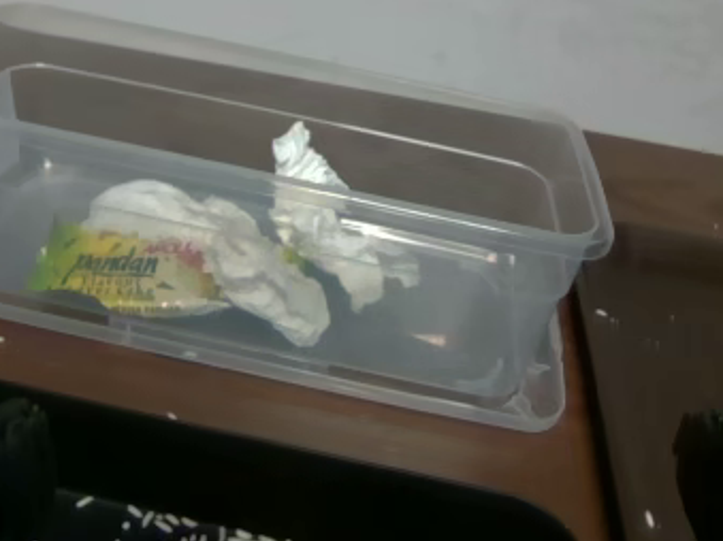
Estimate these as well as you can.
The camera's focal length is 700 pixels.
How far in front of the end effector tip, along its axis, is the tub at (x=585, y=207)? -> about 19.5 cm
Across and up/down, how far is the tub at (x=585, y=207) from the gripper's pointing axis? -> 9.5 cm right / 6.3 cm down
